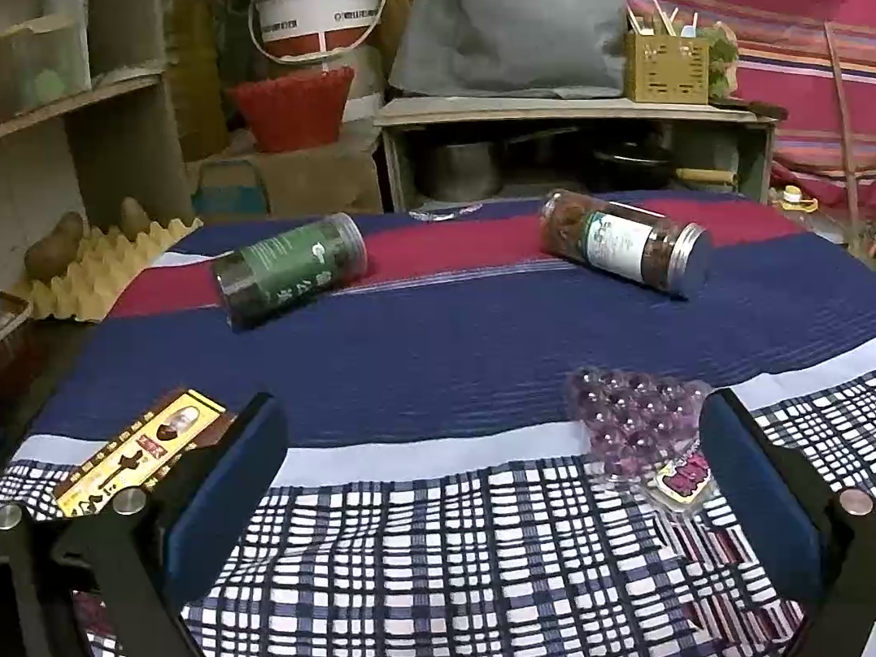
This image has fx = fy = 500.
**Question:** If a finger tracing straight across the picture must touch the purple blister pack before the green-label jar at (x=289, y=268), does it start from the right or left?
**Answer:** Right.

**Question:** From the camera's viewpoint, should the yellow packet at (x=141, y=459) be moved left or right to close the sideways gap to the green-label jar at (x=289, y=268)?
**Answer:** Right.

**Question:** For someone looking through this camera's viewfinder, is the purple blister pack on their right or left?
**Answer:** Right.

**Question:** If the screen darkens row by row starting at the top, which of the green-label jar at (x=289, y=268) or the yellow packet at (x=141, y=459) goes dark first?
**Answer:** The green-label jar.

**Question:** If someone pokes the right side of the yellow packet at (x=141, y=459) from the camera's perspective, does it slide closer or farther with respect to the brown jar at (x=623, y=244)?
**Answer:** Farther.

